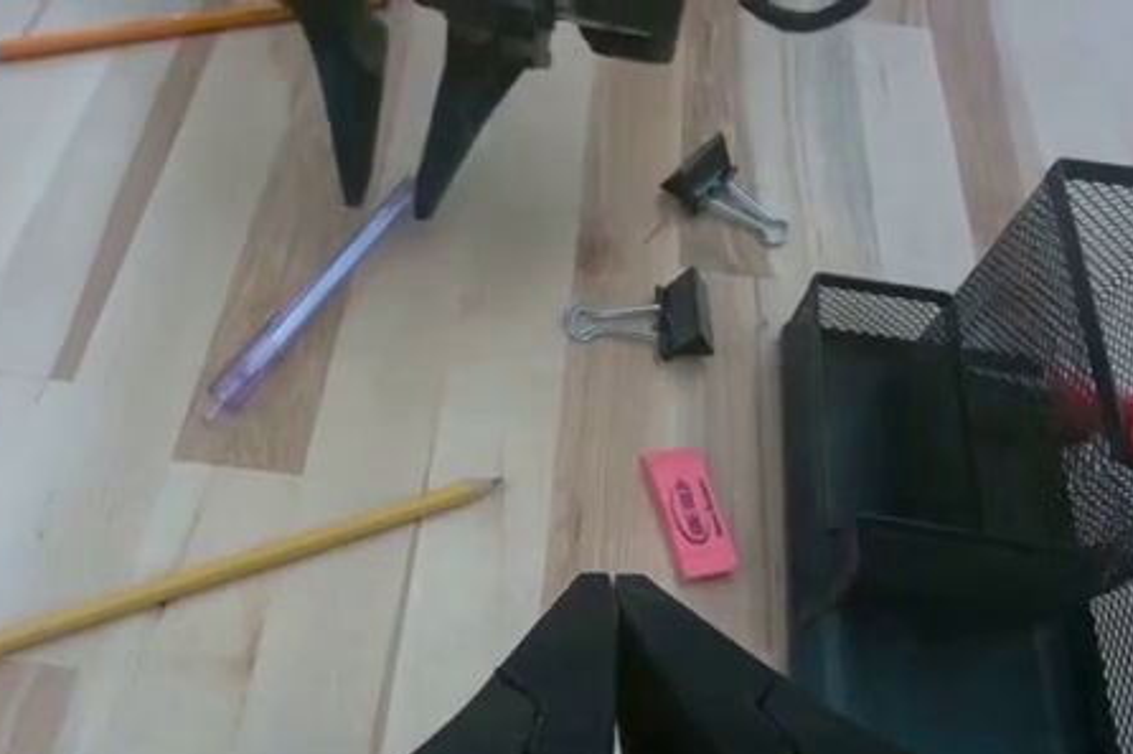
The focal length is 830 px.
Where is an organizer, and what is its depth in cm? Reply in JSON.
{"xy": [1002, 635], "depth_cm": 27.7}
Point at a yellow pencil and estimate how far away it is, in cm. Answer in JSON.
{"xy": [194, 580], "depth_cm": 26.6}
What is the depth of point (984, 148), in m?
0.395
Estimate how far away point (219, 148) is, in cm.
35.6
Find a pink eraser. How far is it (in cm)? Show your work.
Pixel: (674, 468)
Opposite edges: (668, 450), (711, 575)
Size in pixels = √((711 - 668)² + (575 - 450)²) = 132 px
True size ≈ 4.8 cm
Depth = focal length × true size / size in pixels = 830 × 4.8 / 132 = 30.2 cm
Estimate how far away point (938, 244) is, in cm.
36.3
